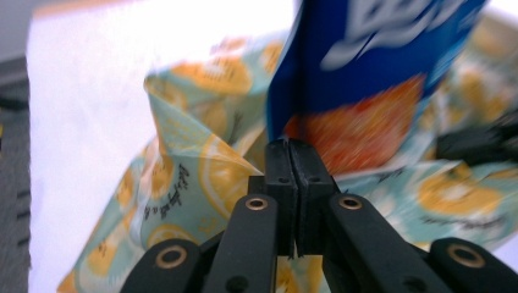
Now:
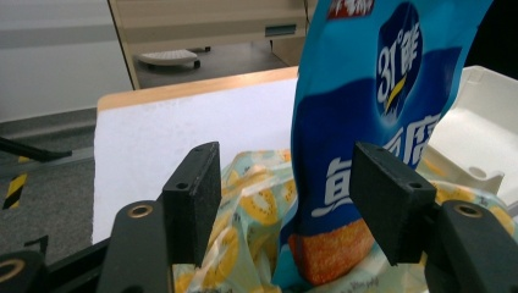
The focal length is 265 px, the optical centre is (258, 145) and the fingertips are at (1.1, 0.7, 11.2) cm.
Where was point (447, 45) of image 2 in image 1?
out of view
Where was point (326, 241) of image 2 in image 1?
[347, 122]
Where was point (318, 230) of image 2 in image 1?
[337, 98]
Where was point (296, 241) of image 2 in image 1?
[298, 126]
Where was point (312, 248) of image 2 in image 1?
[324, 138]
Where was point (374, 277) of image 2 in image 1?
[397, 169]
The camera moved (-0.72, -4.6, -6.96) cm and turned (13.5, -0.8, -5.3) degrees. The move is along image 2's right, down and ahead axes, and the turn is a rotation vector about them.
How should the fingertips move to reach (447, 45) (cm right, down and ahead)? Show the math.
Same point in image 1: out of view, so can't triangulate
Estimated depth ~ 16.4 cm
Right of the camera ~ 11.9 cm
Down from the camera ~ -6.3 cm
Offset = (right, down, depth) - fingertips = (11.9, -6.3, 16.4) - (1.1, 0.7, 11.2) = (10.8, -7.0, 5.2) cm
Is that point where the fingertips would close? no
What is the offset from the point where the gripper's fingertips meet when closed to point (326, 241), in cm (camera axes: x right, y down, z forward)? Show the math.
Same point in image 1: (347, 122)
Lens distortion: small
Without the rotation = (347, 122) rotated by (-13.5, 0.8, 5.3) degrees = (351, 193)
Shift in y = 193 - 241 = -48 px
Pixels from centre = 193 - 145 = 48 px
Depth = (focal length * move down - pixels from centre * move ahead) / shift = (265 * (-4.6) - 48 * (-6.96)) / (-48) = (-1219 - (-334.08)) / (-48) = -884.92 / (-48) = 18.4 cm
Right of the camera = (x - centre x) * depth / focal length = (326 - 258) * 18.4 / 265 = 4.7 cm
Down from the camera = (y - centre y) * depth / focal length = (241 - 145) * 18.4 / 265 = 6.7 cm
Offset = (right, down, depth) - fingertips = (4.7, 6.7, 18.4) - (1.1, 0.7, 11.2) = (3.6, 6.0, 7.2) cm
Is that point where the fingertips would close? no
